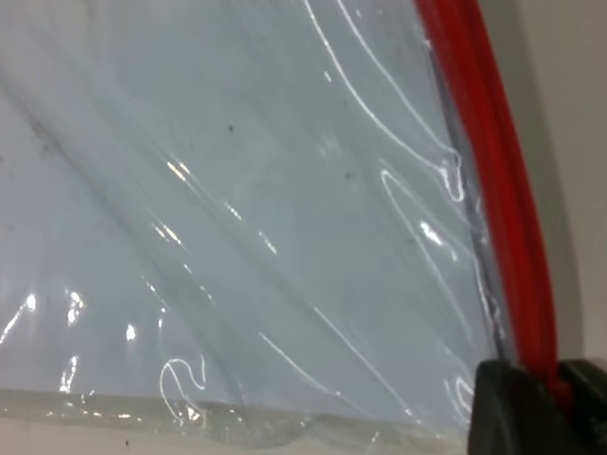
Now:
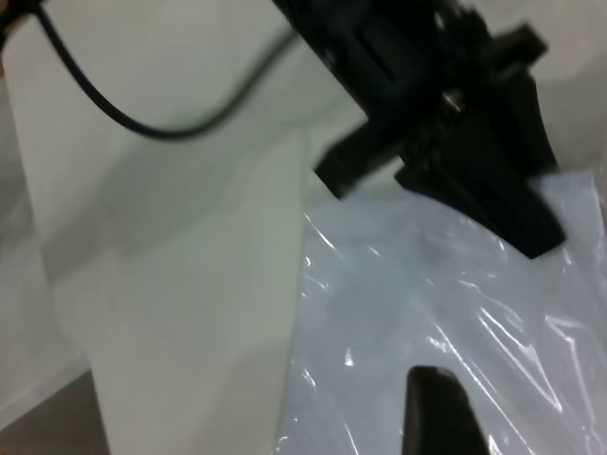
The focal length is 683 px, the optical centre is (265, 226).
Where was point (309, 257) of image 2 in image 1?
out of view
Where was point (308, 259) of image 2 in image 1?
out of view
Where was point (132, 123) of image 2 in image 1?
out of view
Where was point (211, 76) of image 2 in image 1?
out of view
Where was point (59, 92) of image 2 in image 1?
out of view
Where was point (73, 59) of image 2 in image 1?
out of view
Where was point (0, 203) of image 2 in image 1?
out of view
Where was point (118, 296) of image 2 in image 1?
out of view
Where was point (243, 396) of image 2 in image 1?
out of view
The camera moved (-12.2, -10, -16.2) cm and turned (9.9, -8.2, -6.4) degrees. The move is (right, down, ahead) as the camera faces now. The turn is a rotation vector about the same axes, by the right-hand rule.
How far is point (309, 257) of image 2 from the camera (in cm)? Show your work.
Match in image 1: out of view, so can't triangulate
Depth by eye ≈ 46.5 cm
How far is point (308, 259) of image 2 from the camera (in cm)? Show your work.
Match in image 1: out of view, so can't triangulate
Depth by eye ≈ 46.4 cm
